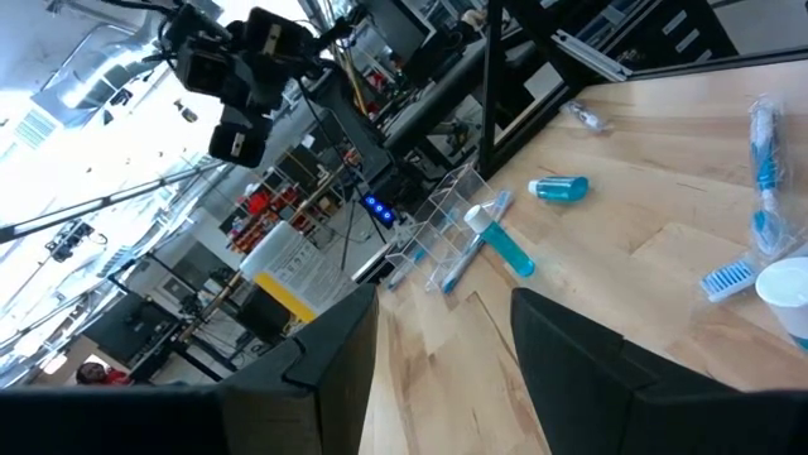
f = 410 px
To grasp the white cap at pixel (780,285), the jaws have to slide right.
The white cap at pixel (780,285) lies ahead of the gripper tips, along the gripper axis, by 4.5 cm.
